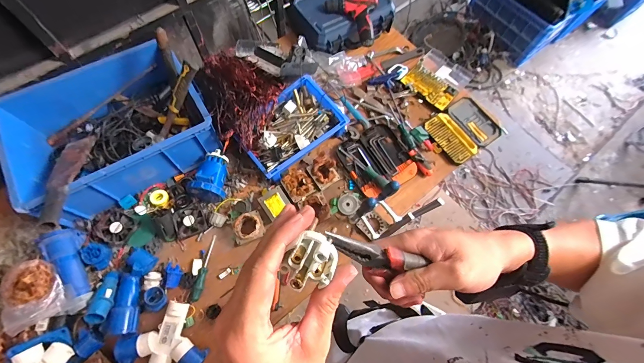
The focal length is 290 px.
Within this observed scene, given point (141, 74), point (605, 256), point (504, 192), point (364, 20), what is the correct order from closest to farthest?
point (605, 256) < point (141, 74) < point (364, 20) < point (504, 192)

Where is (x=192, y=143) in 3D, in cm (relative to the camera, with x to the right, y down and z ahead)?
(-36.2, -10.5, 81.3)

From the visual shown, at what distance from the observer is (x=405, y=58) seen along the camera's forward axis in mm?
1130

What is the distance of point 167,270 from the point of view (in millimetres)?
776

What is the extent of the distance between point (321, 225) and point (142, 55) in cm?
75.0

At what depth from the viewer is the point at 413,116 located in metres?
1.055

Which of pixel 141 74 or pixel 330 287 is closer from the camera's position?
pixel 330 287

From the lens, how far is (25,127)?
836 mm

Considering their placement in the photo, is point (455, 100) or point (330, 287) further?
point (455, 100)

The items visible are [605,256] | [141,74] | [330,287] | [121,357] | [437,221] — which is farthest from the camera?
[437,221]

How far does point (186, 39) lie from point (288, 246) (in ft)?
4.481

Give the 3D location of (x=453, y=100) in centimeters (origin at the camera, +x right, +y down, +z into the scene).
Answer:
(48.1, -29.7, 106.5)

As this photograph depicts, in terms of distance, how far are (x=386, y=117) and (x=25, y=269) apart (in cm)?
105.7

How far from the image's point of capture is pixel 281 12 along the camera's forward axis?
123.3 cm

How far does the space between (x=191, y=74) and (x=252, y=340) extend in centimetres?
77.3

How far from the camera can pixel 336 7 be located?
105.5cm

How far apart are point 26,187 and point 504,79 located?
2.854 metres

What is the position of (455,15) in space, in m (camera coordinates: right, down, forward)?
(1.081, -1.349, 2.364)

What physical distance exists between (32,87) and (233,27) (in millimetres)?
843

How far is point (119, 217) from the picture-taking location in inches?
31.84

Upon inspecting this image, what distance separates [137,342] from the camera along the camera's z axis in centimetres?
70.0

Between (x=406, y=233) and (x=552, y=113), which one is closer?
(x=406, y=233)

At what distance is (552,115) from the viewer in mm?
2306
